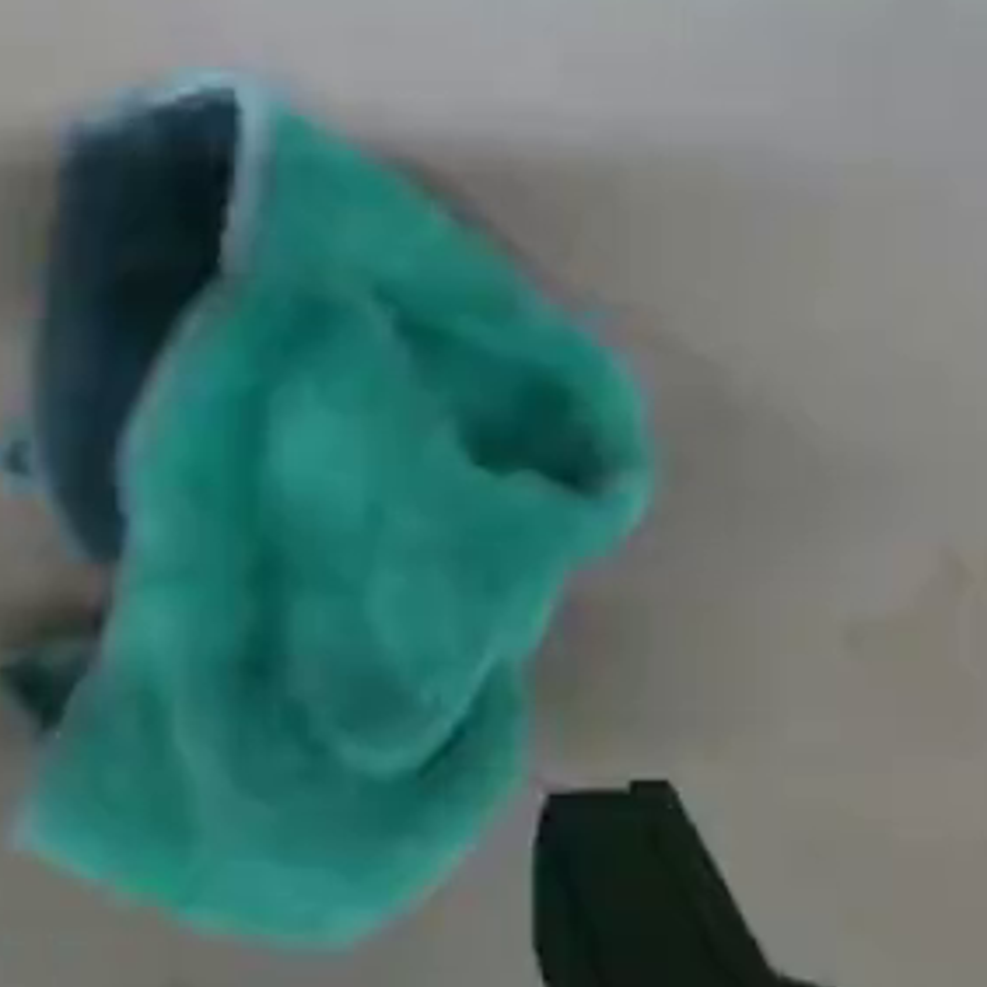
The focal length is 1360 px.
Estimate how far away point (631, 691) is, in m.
0.25
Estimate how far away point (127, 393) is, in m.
0.22
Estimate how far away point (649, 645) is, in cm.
24.5
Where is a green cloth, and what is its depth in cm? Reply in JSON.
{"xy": [383, 446], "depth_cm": 19.8}
